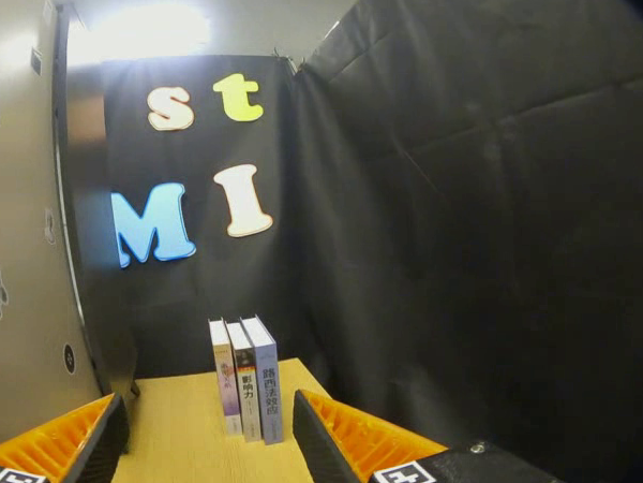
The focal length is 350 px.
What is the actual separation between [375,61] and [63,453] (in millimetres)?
1059

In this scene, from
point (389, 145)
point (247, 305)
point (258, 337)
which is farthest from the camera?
point (247, 305)

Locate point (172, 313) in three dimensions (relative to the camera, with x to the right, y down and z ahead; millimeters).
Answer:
(-460, 264, 977)

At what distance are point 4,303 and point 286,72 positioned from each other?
1480 mm

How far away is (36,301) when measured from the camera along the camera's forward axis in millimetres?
248

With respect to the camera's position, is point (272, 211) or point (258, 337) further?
point (272, 211)

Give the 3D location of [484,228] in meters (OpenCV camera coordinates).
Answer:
(0.356, -0.031, 0.674)

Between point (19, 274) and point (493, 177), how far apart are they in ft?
2.550

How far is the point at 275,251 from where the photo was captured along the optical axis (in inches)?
45.54

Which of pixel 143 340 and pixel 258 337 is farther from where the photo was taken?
pixel 143 340

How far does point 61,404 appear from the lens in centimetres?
24.6

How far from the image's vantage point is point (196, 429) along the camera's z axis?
21.68 inches

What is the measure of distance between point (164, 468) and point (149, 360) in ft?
1.927

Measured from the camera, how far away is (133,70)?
3.400 feet

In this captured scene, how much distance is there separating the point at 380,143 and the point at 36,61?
2.808 feet

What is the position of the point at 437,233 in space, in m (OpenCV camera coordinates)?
(0.288, -0.022, 0.805)

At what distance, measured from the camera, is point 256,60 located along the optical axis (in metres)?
1.298

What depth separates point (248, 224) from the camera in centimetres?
113.5

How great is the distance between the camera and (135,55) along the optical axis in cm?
104.9

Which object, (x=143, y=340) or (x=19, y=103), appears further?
(x=143, y=340)

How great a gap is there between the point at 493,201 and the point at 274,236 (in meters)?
0.743

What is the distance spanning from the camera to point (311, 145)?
120.9cm

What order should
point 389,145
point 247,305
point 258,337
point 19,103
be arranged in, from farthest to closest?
point 247,305 → point 389,145 → point 258,337 → point 19,103
